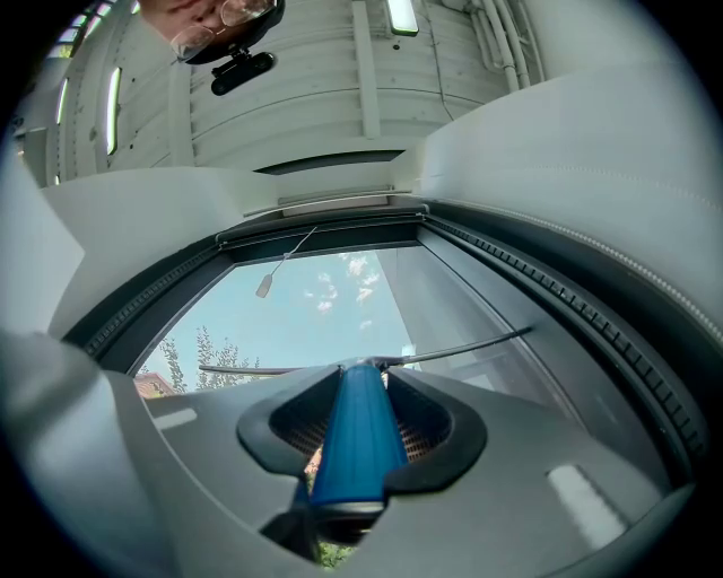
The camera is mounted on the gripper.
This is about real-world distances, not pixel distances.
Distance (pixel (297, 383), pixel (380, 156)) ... 139.2 cm
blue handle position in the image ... (356, 435)
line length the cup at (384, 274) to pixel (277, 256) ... no cup in view
